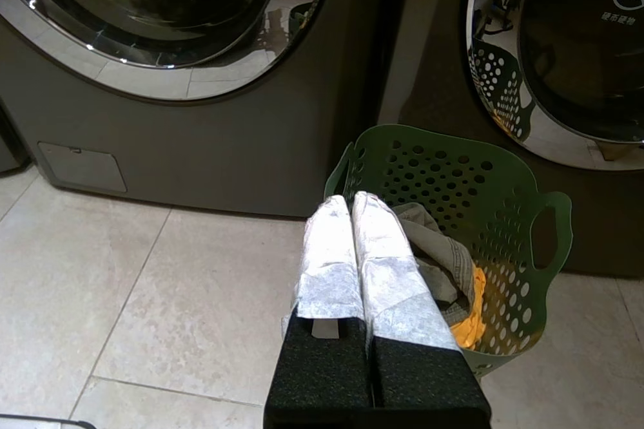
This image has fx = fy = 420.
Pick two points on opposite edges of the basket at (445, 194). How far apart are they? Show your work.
Real size ~ 36.9 cm
Edges: (388, 125), (546, 315)
Size in pixels = sqrt((546 - 388)**2 + (315 - 125)**2) = 247 px
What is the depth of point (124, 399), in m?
0.68
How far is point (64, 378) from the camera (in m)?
0.69
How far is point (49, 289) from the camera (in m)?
0.79
